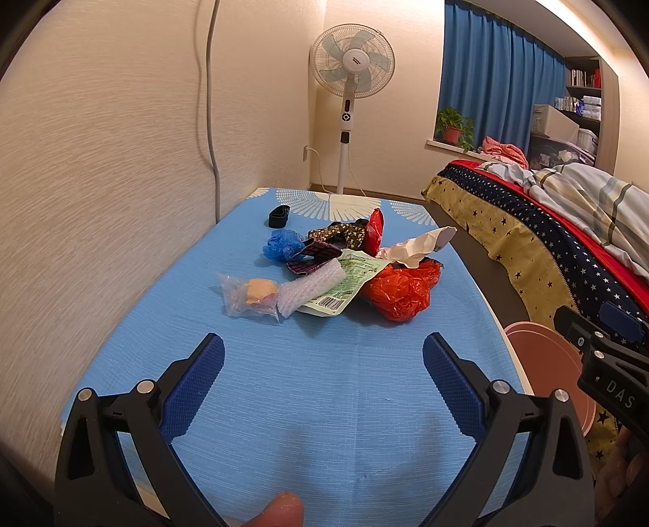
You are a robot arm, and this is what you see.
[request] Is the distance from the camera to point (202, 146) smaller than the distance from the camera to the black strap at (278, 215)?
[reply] yes
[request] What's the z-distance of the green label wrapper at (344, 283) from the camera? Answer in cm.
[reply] In camera coordinates, the green label wrapper at (344, 283) has a depth of 27.6 centimetres.
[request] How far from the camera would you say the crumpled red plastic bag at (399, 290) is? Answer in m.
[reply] The camera sees the crumpled red plastic bag at (399, 290) at a depth of 0.259 metres.
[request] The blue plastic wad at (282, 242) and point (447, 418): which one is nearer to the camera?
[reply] For the blue plastic wad at (282, 242) versus point (447, 418), closer to the camera is point (447, 418).
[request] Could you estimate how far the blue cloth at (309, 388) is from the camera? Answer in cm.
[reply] The range from the camera to the blue cloth at (309, 388) is 20.4 centimetres.
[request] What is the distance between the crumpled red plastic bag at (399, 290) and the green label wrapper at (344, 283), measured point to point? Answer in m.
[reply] The distance from the crumpled red plastic bag at (399, 290) to the green label wrapper at (344, 283) is 0.061 metres.
